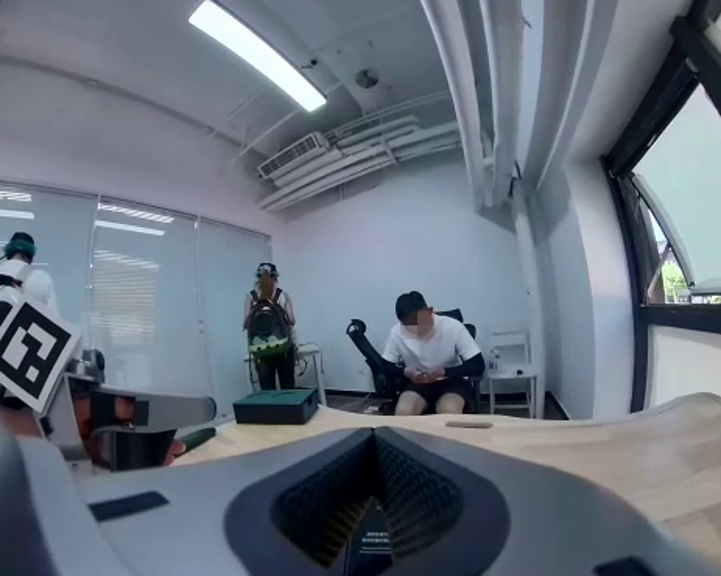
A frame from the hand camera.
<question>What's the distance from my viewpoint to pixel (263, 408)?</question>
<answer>62.3 cm</answer>
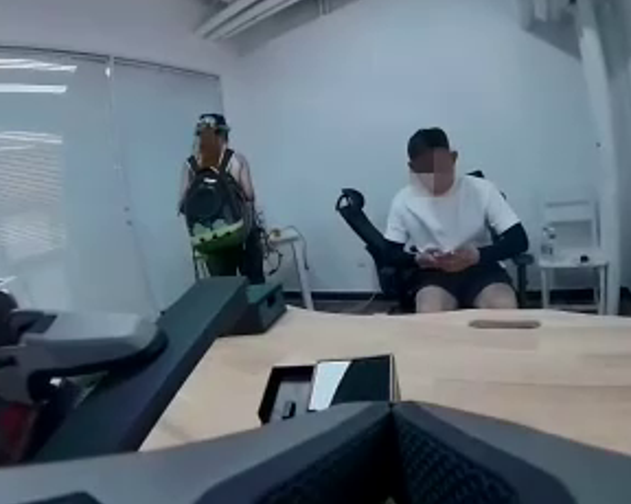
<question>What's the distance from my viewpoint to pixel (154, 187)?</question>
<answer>270.3 cm</answer>
